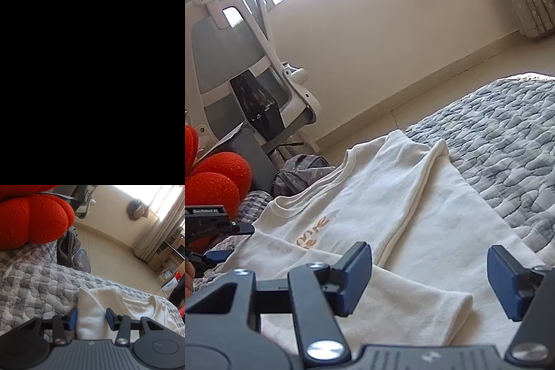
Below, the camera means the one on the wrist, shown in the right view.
Prompt: If I'm looking through this camera, how far away is the spot at pixel x=312, y=111?
A) 132 centimeters
B) 276 centimeters
Response: A

Prompt: For this image, determine the depth of the spot at pixel x=327, y=56.
A) 106 centimeters
B) 225 centimeters
Response: B

Prompt: Where along the depth axis is the spot at pixel x=403, y=4, counting from the camera?
A) 96 centimeters
B) 210 centimeters
C) 311 centimeters
D) 142 centimeters
Response: B

Prompt: Between the spot at pixel x=524, y=205 and the spot at pixel x=197, y=39, what's closest to the camera?
A) the spot at pixel x=524, y=205
B) the spot at pixel x=197, y=39
Response: A

Prompt: Which one's further back, the spot at pixel x=538, y=258 or the spot at pixel x=544, y=220?
A) the spot at pixel x=544, y=220
B) the spot at pixel x=538, y=258
Response: A

